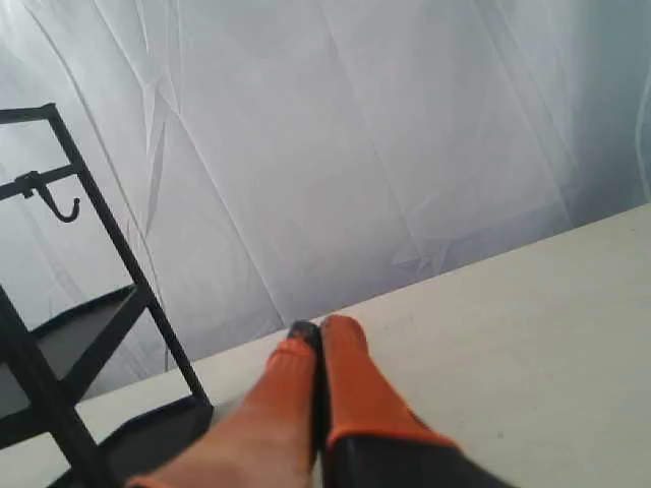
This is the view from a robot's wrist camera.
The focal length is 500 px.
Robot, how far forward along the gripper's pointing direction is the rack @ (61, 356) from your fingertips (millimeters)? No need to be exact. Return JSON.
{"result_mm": 251}
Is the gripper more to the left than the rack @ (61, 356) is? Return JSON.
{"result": false}
